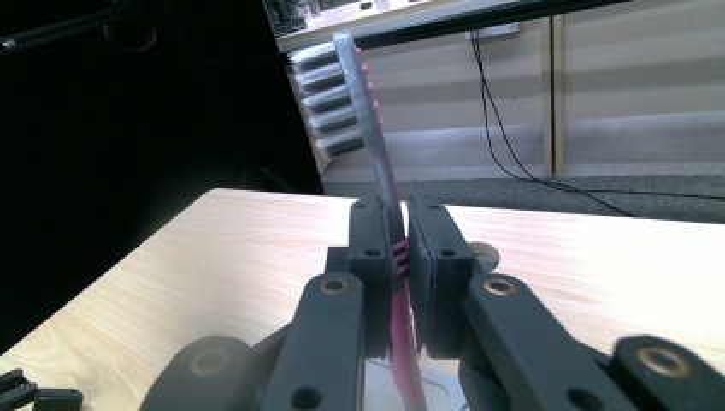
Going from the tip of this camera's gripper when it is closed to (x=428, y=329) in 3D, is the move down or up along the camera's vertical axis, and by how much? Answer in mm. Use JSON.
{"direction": "down", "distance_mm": 21}

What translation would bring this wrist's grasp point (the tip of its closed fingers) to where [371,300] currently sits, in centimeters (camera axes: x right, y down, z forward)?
(-0.7, 1.4, -3.4)

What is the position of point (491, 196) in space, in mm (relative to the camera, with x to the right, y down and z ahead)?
(520, -35, 1488)

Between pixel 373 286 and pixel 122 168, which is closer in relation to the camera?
pixel 373 286

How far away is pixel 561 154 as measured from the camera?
1380 millimetres

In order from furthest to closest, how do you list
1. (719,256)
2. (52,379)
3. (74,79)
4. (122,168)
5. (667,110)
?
(122,168), (74,79), (667,110), (52,379), (719,256)

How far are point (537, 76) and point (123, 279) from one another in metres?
1.28

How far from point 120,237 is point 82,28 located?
2.333 feet

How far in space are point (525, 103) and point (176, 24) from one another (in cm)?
127.2

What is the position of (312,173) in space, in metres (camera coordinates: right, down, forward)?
(-0.209, -0.131, 1.568)

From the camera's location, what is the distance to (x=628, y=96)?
1149 mm

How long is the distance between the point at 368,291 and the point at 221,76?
157.7 cm

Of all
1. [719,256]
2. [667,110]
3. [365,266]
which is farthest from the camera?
[667,110]

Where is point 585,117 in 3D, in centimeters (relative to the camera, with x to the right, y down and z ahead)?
(75.5, -29.5, 124.6)

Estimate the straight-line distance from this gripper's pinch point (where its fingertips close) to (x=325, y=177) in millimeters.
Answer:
2007

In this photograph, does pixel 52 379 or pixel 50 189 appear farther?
pixel 50 189

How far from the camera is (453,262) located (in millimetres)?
76

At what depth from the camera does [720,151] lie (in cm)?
123.8

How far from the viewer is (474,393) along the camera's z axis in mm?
69

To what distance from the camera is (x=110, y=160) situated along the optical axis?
1.31 metres

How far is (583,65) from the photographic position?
1149 mm

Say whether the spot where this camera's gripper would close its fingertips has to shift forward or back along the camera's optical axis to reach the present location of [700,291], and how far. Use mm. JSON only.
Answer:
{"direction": "forward", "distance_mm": 173}

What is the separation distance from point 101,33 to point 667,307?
5.325ft

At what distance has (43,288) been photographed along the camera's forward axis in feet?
3.90

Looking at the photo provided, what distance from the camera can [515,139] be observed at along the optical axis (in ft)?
4.66

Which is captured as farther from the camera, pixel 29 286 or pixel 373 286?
pixel 29 286

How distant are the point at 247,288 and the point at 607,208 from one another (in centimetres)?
125.3
